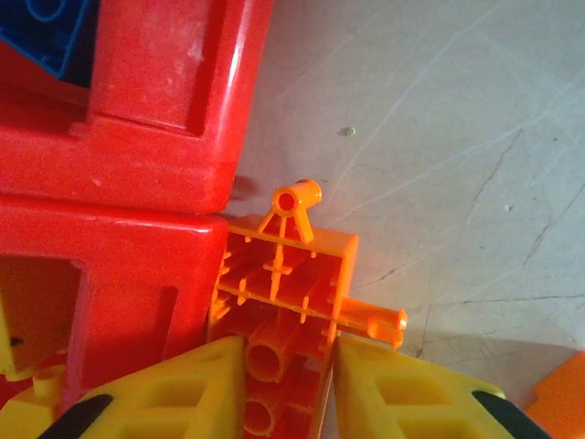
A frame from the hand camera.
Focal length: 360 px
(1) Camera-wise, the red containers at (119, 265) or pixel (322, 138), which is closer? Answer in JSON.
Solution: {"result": "red containers at (119, 265)"}
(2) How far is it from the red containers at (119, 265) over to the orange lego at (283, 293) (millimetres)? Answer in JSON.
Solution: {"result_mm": 36}
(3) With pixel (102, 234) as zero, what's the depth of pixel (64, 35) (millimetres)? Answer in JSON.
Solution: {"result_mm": 26}
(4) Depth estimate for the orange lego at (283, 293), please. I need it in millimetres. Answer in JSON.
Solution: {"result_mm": 84}
